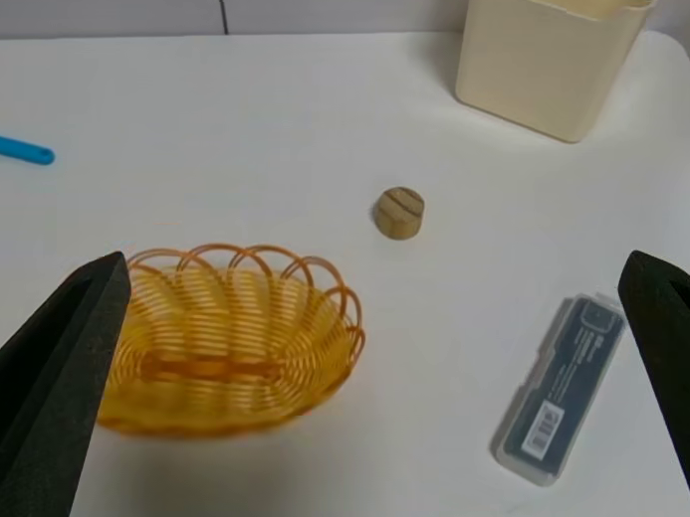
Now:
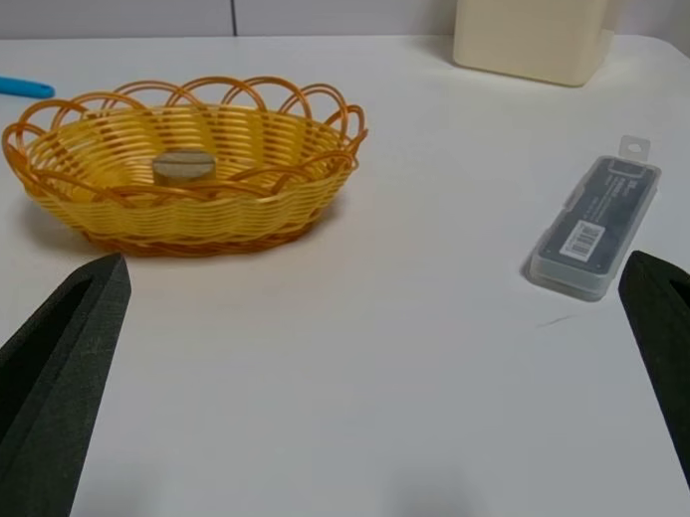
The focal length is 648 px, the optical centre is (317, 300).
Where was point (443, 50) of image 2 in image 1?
[446, 70]
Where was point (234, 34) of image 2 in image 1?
[224, 31]
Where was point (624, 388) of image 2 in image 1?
out of view
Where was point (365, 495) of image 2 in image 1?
out of view
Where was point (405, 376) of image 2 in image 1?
out of view
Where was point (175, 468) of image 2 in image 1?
out of view
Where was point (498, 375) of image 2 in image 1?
out of view
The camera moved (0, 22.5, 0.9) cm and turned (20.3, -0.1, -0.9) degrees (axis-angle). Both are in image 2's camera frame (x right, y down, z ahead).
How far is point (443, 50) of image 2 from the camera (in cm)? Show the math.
In image 1: (446, 70)
Lens distortion: small
With the camera's turn undone = (446, 70) rotated by (-20.3, 0.1, 0.9) degrees = (441, 310)
Parallax in y = 310 − 50 = 260 px
Pixels from centre = 310 − 300 = 10 px
Depth = (focal length × move down − pixels from centre × move ahead) / parallax = (648 × 22.5 − 10 × 0.9) / 260 = (14580 − 9) / 260 = 14571 / 260 = 56.0 cm
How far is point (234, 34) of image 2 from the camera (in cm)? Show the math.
In image 1: (224, 31)
Lens distortion: small
With the camera's turn undone = (224, 31) rotated by (-20.3, 0.1, 0.9) degrees = (234, 273)
Parallax in y = 273 − 34 = 239 px
Pixels from centre = 273 − 300 = -27 px
Depth = (focal length × move down − pixels from centre × move ahead) / parallax = (648 × 22.5 − (-27) × 0.9) / 239 = (14580 − (-24.3)) / 239 = 14604.3 / 239 = 61.1 cm
